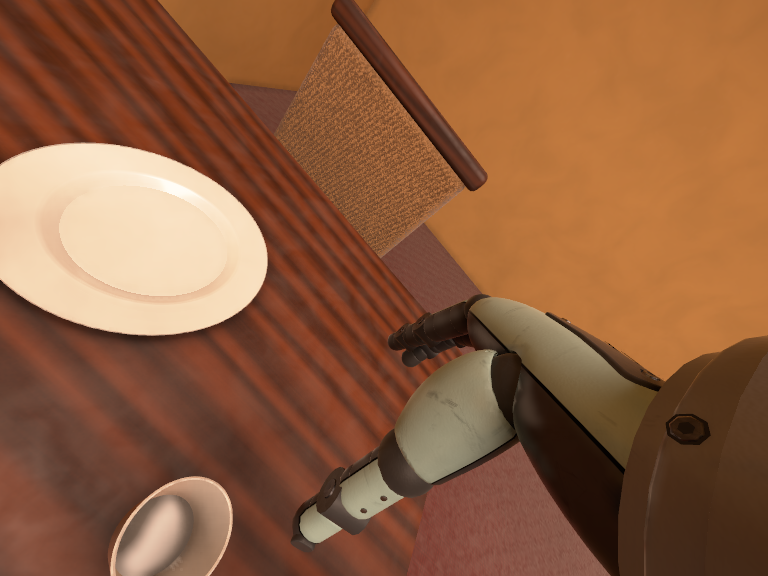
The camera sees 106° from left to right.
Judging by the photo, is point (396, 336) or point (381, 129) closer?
point (396, 336)

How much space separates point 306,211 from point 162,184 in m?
0.23

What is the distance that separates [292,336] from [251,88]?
2.27 meters

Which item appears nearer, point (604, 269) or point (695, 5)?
point (695, 5)

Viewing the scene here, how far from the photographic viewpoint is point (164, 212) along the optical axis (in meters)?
0.38

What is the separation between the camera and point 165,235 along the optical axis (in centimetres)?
36.1

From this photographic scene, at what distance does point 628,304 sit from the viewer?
8.225 feet

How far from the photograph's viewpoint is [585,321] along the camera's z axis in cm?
271.3

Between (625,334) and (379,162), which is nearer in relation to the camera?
(379,162)

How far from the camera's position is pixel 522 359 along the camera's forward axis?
0.07m

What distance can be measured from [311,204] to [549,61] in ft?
7.67

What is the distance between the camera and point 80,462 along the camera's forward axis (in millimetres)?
234

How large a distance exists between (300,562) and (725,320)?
341.9 centimetres

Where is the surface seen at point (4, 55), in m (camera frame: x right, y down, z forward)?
(-0.447, -0.274, 0.343)

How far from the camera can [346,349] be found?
0.47 m

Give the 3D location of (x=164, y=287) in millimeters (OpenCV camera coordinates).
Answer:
(-250, -1, 332)

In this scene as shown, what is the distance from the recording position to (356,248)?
24.53 inches

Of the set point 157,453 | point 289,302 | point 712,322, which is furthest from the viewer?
point 712,322

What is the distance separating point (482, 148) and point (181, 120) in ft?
7.81

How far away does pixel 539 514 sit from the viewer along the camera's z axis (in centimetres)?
183.5

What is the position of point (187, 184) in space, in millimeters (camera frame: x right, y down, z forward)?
(-273, -144, 405)

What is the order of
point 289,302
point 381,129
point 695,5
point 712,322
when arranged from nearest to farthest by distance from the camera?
1. point 289,302
2. point 381,129
3. point 695,5
4. point 712,322

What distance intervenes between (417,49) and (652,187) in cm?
200.9
